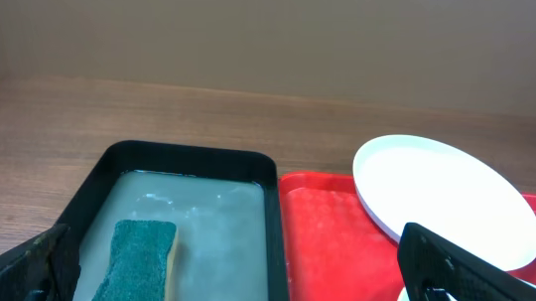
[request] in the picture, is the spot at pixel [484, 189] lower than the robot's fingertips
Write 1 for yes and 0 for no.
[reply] 0
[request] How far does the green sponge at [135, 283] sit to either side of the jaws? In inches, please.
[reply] left 2.9
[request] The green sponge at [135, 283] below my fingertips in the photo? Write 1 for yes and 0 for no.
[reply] 1
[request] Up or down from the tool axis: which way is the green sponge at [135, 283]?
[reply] down
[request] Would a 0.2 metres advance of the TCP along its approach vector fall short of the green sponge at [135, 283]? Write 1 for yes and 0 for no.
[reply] 0
